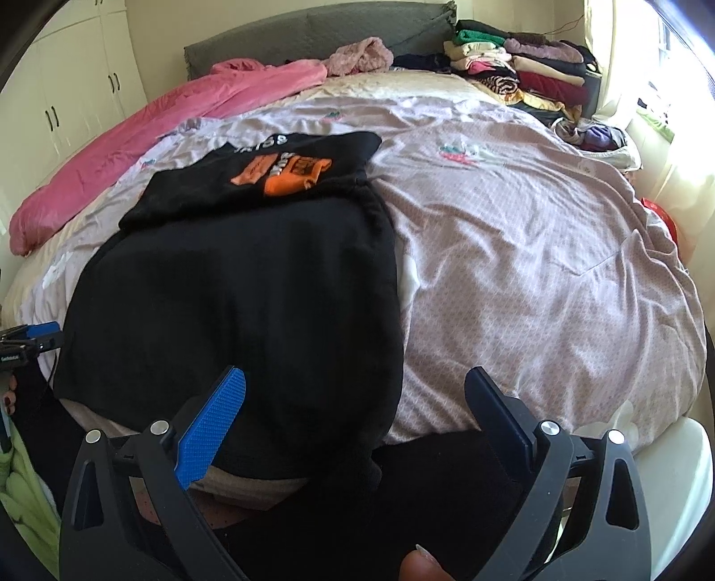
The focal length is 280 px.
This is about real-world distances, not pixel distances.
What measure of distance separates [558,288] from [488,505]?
16.3cm

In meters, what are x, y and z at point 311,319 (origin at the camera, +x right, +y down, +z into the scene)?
(-0.029, 0.018, 0.181)

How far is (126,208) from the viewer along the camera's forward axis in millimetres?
364

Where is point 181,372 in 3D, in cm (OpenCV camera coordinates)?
(-13.1, 6.0, 17.0)

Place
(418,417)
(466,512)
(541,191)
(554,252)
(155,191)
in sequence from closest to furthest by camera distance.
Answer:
(466,512)
(418,417)
(554,252)
(541,191)
(155,191)

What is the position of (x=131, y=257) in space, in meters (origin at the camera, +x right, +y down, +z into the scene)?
(-0.262, -0.042, 0.240)

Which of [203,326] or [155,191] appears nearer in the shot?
[203,326]

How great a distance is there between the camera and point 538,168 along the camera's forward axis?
0.297 m

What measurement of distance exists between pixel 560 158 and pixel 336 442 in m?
0.495

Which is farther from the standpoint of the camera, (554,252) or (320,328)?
(554,252)

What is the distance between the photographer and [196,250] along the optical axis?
223 millimetres

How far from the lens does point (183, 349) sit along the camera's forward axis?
178 millimetres

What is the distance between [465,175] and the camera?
27.2 cm

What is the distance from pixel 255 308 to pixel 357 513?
14.8 centimetres

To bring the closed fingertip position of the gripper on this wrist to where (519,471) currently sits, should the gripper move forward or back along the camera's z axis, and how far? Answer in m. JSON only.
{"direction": "back", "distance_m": 0.072}

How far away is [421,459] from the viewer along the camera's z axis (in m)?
0.126

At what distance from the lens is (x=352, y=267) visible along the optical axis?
0.197 m

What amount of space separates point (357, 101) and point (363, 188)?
17.91 inches

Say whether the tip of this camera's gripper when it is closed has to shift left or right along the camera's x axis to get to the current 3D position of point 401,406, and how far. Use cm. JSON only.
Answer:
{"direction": "right", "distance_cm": 2.6}

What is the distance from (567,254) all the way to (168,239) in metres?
0.407

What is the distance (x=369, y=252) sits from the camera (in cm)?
19.9

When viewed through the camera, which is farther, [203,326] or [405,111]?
[405,111]

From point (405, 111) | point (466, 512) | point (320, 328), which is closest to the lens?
point (466, 512)

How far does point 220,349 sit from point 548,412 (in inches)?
8.87

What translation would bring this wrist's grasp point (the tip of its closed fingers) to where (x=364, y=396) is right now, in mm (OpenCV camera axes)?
(4, 21, 17)

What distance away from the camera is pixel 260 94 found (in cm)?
80.7

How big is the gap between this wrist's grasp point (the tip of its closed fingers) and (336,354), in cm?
3.8
